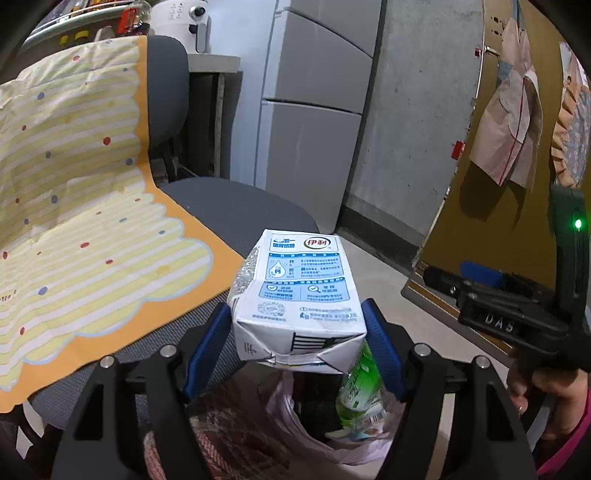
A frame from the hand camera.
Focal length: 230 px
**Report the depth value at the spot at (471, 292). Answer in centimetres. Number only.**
11.7

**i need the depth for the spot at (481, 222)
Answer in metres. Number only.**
0.663

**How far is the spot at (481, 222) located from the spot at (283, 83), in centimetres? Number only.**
84.0

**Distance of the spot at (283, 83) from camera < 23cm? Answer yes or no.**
No

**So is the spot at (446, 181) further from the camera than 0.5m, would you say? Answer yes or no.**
Yes

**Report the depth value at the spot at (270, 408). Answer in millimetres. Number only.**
291

